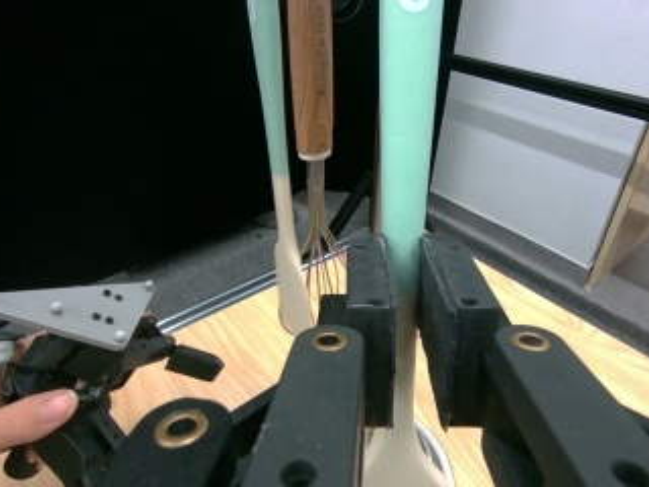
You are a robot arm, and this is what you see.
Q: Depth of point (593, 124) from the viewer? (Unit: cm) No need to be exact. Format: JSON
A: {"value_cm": 123}
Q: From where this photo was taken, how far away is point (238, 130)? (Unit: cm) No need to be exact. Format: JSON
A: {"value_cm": 151}
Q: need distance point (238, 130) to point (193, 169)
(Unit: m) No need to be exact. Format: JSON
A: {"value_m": 0.20}
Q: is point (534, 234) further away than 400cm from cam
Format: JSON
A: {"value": false}
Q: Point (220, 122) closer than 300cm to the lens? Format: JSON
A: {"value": true}
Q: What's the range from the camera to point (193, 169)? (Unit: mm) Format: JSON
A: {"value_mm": 1470}
